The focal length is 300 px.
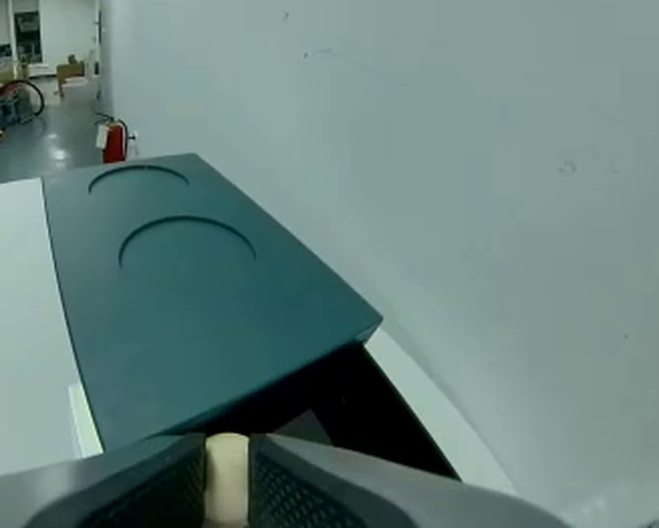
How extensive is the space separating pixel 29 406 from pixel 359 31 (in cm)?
37.8

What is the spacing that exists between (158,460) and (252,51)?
0.460m

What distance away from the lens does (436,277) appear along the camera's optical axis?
0.776 feet

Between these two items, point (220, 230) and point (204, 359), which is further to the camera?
point (220, 230)

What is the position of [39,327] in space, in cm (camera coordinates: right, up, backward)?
(-20.0, -4.4, -14.6)

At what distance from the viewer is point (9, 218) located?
0.678 ft

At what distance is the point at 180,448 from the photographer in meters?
0.083

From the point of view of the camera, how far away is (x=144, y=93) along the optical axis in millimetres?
917

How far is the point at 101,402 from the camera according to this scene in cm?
8.3

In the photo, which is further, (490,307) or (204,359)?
(490,307)

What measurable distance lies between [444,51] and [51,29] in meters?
6.562

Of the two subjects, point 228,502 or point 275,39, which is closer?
point 228,502

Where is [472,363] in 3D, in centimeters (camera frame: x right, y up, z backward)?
(10.7, -7.0, -22.0)

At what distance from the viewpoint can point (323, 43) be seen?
275mm

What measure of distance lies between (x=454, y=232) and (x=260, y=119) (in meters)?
0.290

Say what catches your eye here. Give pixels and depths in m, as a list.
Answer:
- lid [196, 281]: 0.148 m

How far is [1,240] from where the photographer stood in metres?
0.182

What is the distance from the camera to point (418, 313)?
0.252 m
